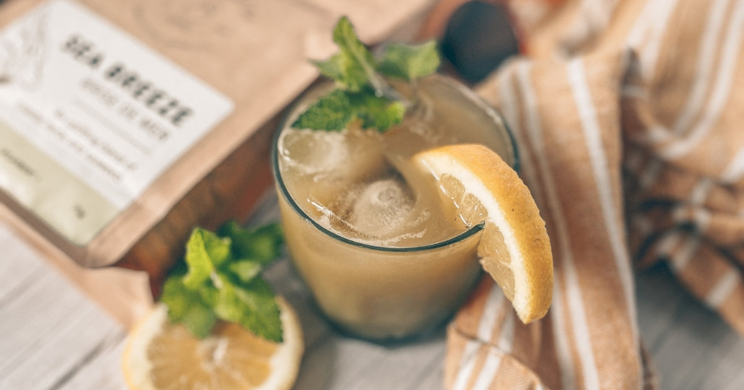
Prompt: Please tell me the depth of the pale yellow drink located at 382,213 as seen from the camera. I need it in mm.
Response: 268

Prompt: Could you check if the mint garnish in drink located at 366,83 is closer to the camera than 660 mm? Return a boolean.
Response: True

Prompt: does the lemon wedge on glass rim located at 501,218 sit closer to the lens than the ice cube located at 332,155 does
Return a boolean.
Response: True

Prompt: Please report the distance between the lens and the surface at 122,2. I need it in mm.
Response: 338

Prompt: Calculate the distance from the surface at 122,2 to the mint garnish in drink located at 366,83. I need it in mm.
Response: 116

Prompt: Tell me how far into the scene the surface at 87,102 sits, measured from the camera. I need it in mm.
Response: 315

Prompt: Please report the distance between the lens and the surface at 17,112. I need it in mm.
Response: 312

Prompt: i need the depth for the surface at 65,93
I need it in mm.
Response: 316

